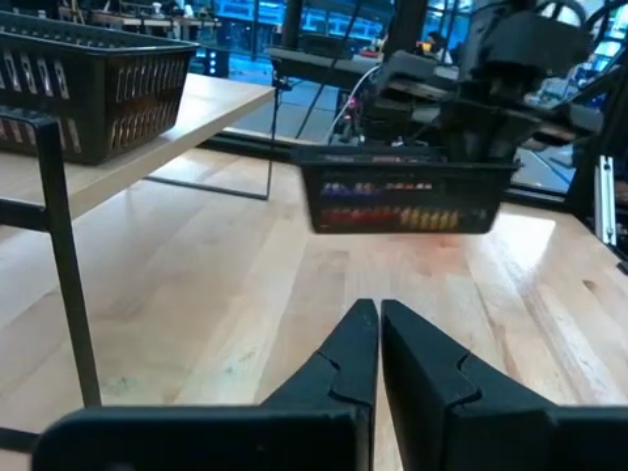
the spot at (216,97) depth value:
16.6 inches
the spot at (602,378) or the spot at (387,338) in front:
The spot at (387,338)
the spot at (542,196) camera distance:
28.5 inches
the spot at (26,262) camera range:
15.6 inches
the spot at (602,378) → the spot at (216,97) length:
17.0 inches
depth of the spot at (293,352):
13.0 inches
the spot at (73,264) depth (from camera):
7.3 inches
